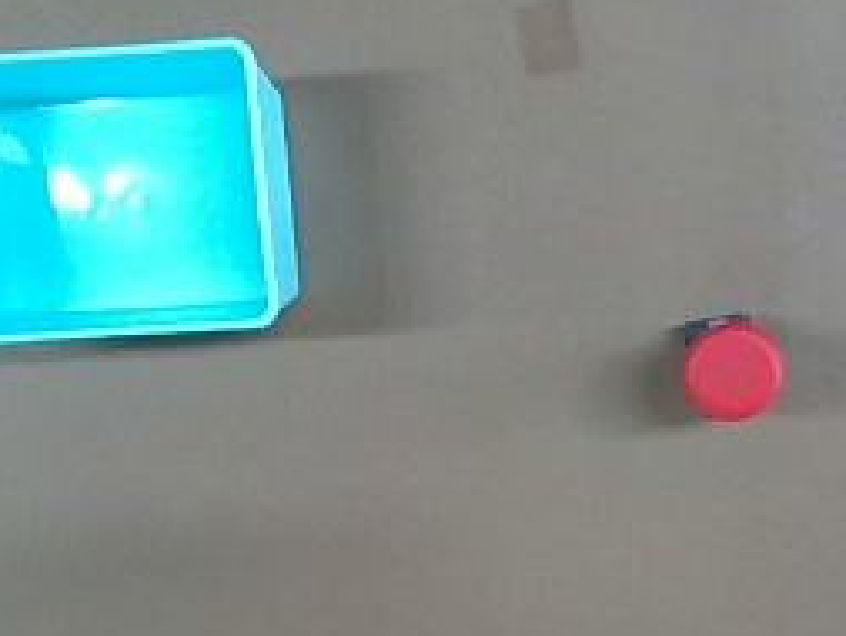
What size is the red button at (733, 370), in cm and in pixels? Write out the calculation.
Real span ≈ 3.9 cm
Endpoints: (733, 319), (733, 420)
Span in the image = 420 − 319 = 101 px
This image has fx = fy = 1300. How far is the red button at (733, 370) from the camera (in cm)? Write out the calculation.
Depth = focal length × real span / span in the image = 1300 × 3.9 / 101 = 50.2 cm
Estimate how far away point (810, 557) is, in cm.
59.2
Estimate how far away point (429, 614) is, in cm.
59.7
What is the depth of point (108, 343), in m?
0.575
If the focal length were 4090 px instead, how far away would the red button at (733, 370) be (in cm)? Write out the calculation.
Depth = focal length × real span / span in the image = 4090 × 3.9 / 101 = 157.9 cm
